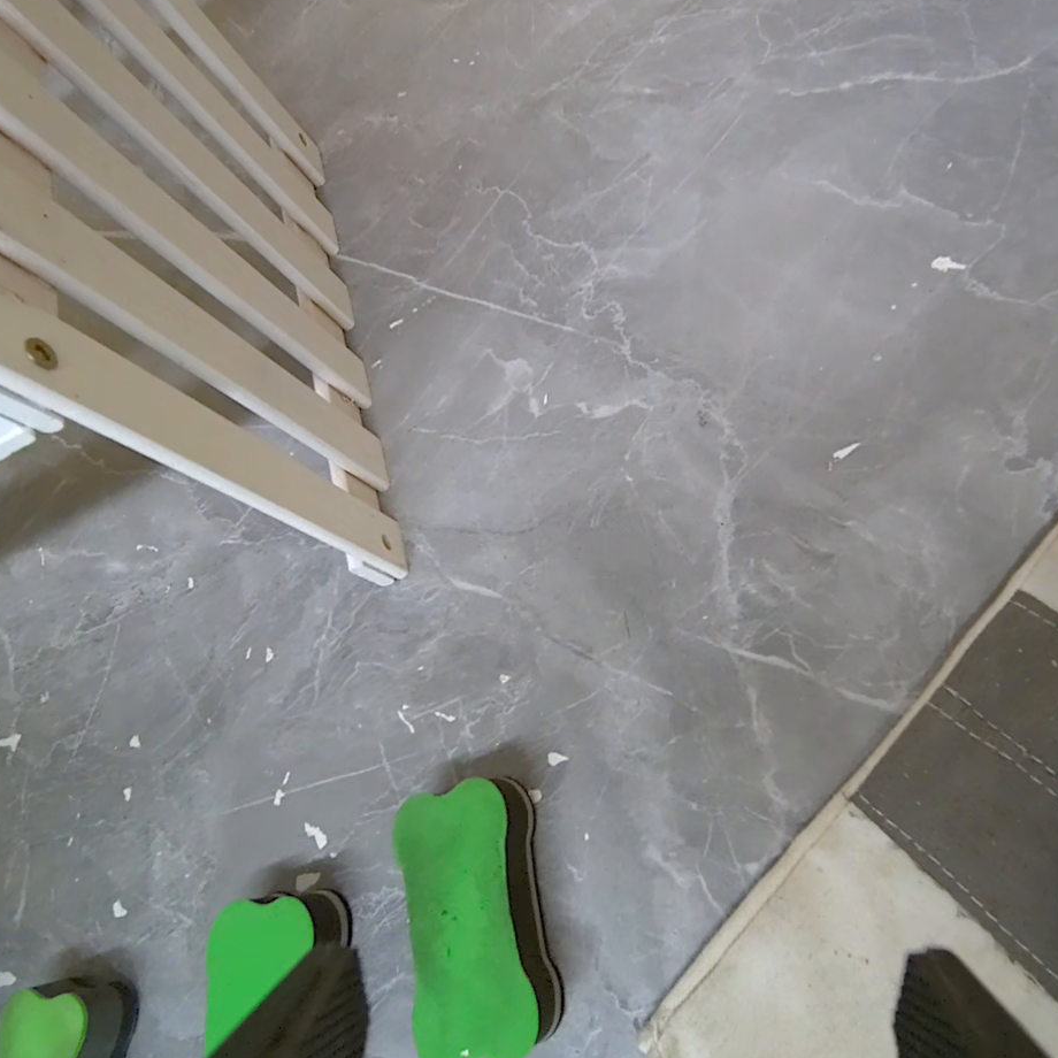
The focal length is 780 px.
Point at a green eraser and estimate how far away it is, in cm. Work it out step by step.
Pixel: (489, 987)
Opposite edges: (409, 935), (540, 914)
Size in pixels = √((540 - 409)² + (935 - 914)²) = 133 px
Actual size ≈ 3.8 cm
Depth = focal length · actual size / size in pixels = 780 · 3.8 / 133 = 22.3 cm
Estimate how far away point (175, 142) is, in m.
0.25
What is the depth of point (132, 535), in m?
0.33
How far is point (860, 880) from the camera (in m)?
0.21
